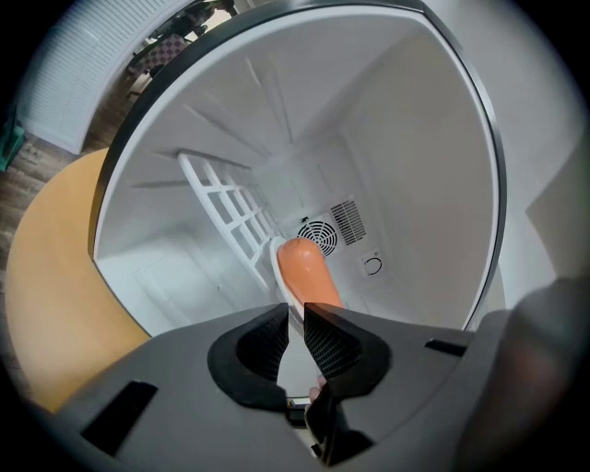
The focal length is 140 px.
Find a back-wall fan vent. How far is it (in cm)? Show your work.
Pixel: (322, 236)
Endpoints: (304, 223), (335, 246)
Size in the image = sqrt((335 - 304)^2 + (246 - 223)^2) = 39 px
Physical size: about 7.8 cm
Distance = focal length * physical size / size in the image = 140 * 7.8 / 39 = 28.0 cm
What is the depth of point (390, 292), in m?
0.263
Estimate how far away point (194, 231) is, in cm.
27.0
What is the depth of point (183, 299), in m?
0.200
